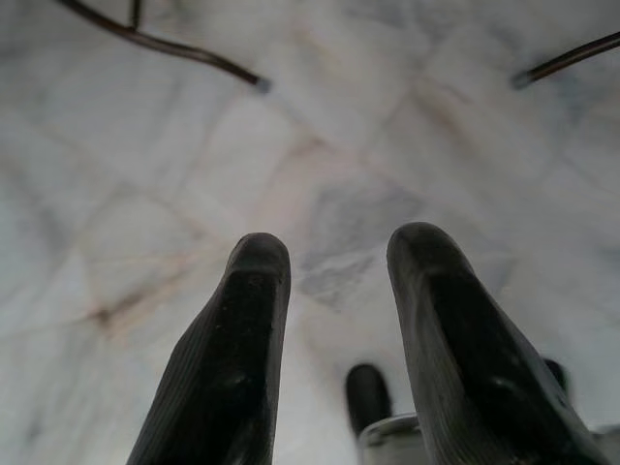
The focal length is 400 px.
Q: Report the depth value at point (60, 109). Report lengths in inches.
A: Approximately 32.3 in
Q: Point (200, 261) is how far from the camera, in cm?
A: Approximately 69.1 cm
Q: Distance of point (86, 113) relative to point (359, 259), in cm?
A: Approximately 64.1 cm
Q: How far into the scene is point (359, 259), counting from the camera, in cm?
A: Approximately 67.2 cm
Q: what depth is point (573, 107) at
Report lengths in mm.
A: Approximately 780 mm
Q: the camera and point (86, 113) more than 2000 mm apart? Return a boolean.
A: False
